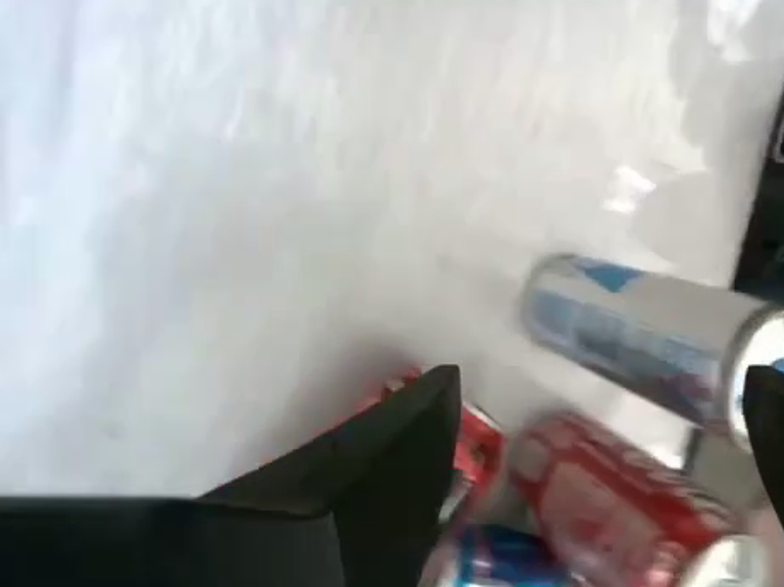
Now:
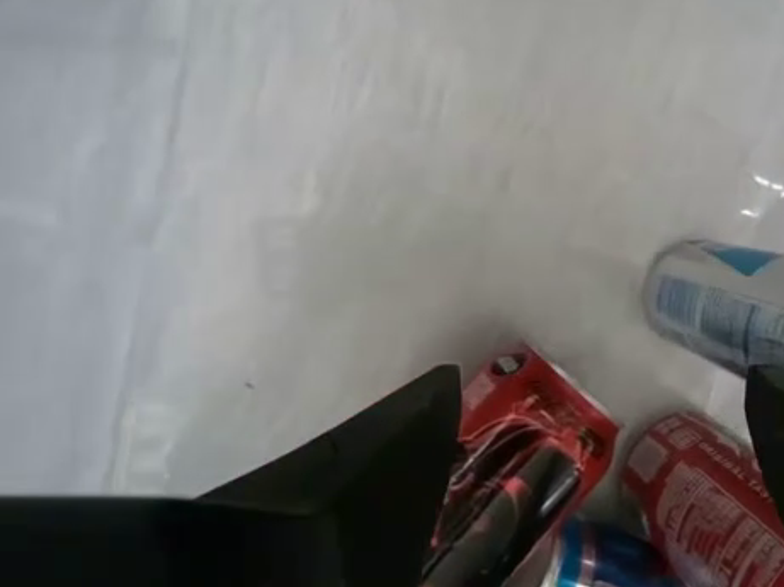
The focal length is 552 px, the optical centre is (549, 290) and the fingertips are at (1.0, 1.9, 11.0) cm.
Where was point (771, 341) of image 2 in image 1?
[636, 352]
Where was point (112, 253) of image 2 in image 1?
out of view
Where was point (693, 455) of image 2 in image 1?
[572, 452]
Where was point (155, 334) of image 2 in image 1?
out of view
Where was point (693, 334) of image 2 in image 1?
[569, 344]
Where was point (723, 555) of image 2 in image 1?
[604, 540]
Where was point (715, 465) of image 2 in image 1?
[592, 460]
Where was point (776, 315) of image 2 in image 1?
[638, 329]
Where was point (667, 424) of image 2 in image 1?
[549, 426]
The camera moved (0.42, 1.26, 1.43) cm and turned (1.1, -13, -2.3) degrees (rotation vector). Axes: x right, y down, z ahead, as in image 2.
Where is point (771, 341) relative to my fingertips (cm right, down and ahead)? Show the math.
Match in image 1: (636, 352)
Lens distortion: small
Without the rotation = (636, 352) rotated by (-1.1, 13, 2.3) degrees = (769, 373)
Shift in y = 373 - 341 = 32 px
Pixels from centre = 373 - 290 = 83 px
Depth = (focal length × move down - pixels from centre × move ahead) / shift = (552 × 1.26 - 83 × 1.43) / 32 = (695.52 - 118.69) / 32 = 576.83 / 32 = 18.0 cm
Right of the camera = (x - centre x) × depth / focal length = (771 - 549) × 18.0 / 552 = 7.2 cm
Down from the camera = (y - centre y) × depth / focal length = (341 - 290) × 18.0 / 552 = 1.7 cm
Offset = (right, down, depth) - fingertips = (7.2, 1.7, 18.0) - (1.0, 1.9, 11.0) = (6.2, -0.2, 7.0) cm
Is that point where the fingertips would close? no
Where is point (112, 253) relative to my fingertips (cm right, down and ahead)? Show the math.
Match in image 1: out of view, so can't triangulate
Depth ≈ 19.1 cm
Right of the camera ≈ -15.4 cm
Down from the camera ≈ -1.3 cm
Offset = (right, down, depth) - fingertips = (-15.4, -1.3, 19.1) - (1.0, 1.9, 11.0) = (-16.4, -3.2, 8.1) cm
Is that point where the fingertips would close? no
